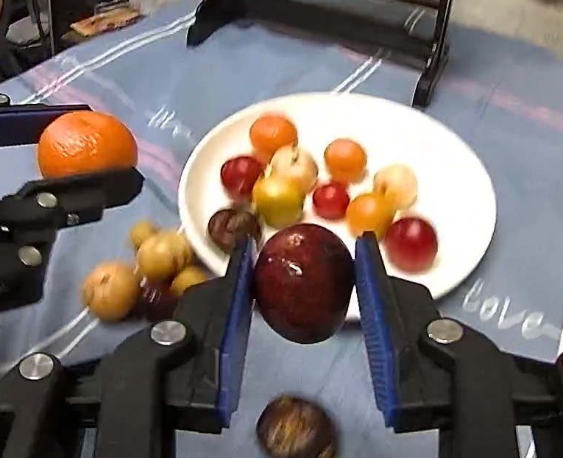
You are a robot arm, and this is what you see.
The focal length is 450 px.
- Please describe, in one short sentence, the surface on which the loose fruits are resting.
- The loose fruits are resting on a blue cloth with white lines and lettering.
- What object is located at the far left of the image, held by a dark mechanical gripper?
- An orange, round fruit
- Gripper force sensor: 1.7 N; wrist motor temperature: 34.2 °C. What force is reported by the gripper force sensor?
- 1.7 N
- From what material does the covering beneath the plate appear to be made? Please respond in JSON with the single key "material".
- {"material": "fabric"}
- Tell me how far it is between point (73, 315) and the dark red plum at (304, 282). [cm]
- 25.7 cm
- How much is the distance from the plate at (461, 166) to the dark brown fruit at (298, 429) in cm?
- 26.5 cm
